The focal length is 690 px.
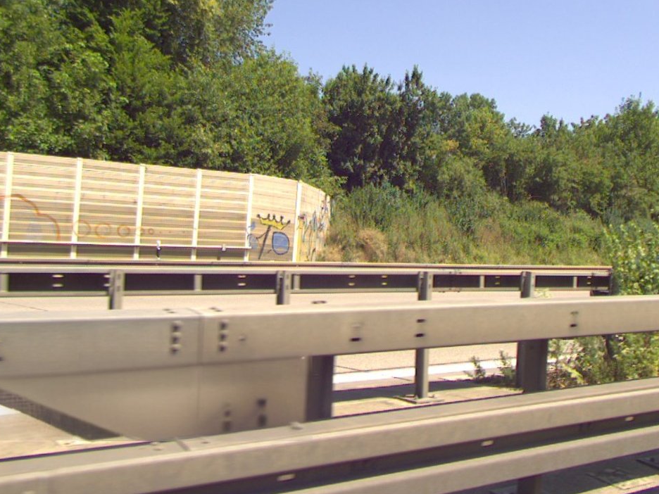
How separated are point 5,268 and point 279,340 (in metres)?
2.44

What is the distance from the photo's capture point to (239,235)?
2469 centimetres

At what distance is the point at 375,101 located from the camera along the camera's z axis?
36319 mm

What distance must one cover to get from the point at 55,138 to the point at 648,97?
43007 mm

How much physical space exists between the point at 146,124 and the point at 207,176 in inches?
127

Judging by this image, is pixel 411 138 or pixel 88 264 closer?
pixel 88 264

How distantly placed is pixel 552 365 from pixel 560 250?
32.4 meters

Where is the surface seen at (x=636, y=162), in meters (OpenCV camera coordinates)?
(20.96, -5.59, 47.99)

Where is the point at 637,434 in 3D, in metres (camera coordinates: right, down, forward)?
(1.56, 0.91, 3.55)

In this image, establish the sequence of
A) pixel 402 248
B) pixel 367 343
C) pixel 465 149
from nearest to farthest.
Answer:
pixel 367 343 → pixel 402 248 → pixel 465 149

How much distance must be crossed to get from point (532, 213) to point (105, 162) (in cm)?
2567

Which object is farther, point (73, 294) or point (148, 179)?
point (148, 179)

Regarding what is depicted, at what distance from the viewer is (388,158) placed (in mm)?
37709

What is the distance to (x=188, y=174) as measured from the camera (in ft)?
77.0

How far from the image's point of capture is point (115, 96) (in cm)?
2539

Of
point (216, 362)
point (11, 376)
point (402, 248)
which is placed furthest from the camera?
point (402, 248)

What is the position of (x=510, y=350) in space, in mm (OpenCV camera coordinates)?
(939, 515, 3637)

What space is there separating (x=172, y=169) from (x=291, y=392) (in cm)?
2119

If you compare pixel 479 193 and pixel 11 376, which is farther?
pixel 479 193

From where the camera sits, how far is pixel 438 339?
305 centimetres

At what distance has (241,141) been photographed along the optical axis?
26.9 meters

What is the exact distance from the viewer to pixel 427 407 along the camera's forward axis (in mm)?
3140

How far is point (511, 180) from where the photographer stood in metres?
42.6
